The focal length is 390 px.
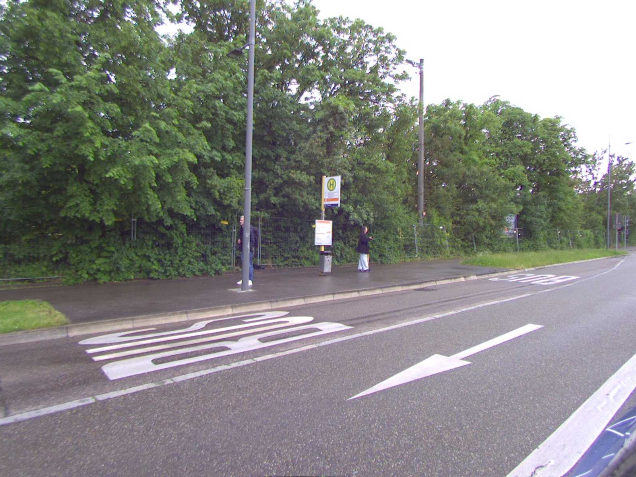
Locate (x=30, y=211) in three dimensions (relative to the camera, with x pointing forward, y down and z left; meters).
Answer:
(9.68, -0.66, 7.27)

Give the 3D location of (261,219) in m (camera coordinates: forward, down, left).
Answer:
(16.45, -0.78, 2.37)

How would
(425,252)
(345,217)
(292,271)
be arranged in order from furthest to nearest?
(425,252)
(345,217)
(292,271)

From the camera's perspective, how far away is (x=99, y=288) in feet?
32.3

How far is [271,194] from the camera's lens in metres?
14.8

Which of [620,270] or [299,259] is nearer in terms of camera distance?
[299,259]

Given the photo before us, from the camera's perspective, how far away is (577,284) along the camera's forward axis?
13.4m

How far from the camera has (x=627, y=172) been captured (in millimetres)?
49113

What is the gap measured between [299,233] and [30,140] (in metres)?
10.2

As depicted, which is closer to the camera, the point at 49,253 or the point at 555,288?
the point at 49,253

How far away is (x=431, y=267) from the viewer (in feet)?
56.2

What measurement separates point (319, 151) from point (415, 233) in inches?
377

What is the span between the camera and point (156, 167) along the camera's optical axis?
10.2m

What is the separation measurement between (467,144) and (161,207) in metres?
25.1

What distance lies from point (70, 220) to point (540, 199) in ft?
114

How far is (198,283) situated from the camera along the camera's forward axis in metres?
10.9

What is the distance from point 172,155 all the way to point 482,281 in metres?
11.2

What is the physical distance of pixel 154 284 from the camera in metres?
10.4

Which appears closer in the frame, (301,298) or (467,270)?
(301,298)

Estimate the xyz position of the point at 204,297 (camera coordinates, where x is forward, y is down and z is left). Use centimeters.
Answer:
(862, 126, 251)

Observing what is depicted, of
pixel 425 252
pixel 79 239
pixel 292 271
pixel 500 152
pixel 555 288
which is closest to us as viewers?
pixel 79 239

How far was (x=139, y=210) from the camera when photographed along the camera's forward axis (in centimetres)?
1077

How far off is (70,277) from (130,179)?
3.45 m
